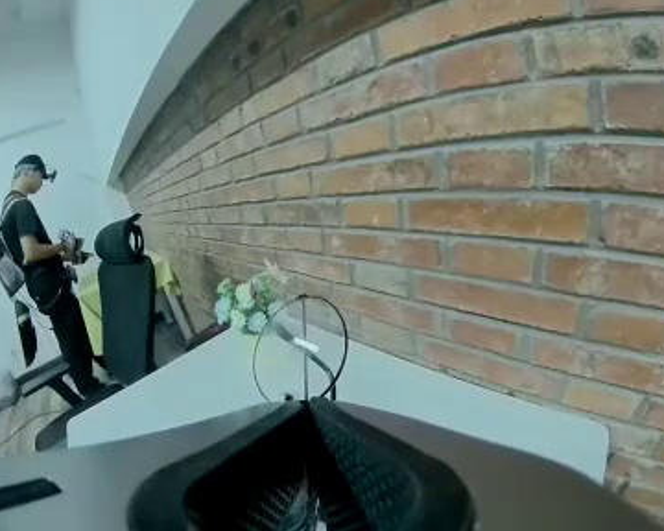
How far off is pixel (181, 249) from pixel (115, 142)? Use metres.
0.635 metres.
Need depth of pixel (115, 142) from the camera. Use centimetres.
105.5 centimetres.
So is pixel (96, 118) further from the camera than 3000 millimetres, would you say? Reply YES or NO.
NO.
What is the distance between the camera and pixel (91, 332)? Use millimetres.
1337 millimetres.
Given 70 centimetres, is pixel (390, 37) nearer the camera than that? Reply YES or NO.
YES.
